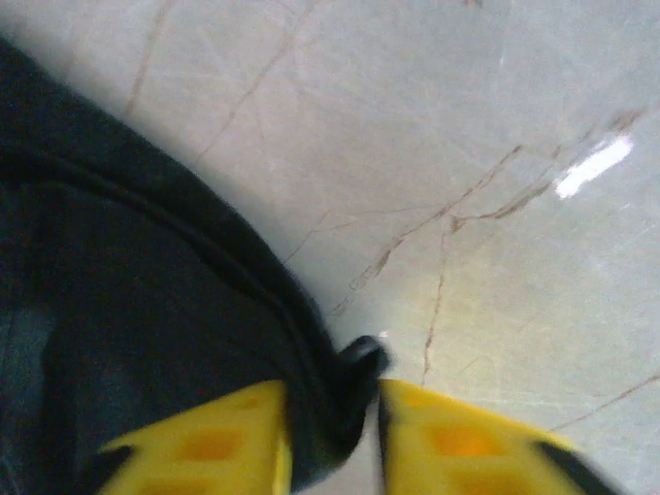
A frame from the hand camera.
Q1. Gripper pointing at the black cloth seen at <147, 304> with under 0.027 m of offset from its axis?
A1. no

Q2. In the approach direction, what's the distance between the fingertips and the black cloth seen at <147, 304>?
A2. About 2.1 cm along the axis.

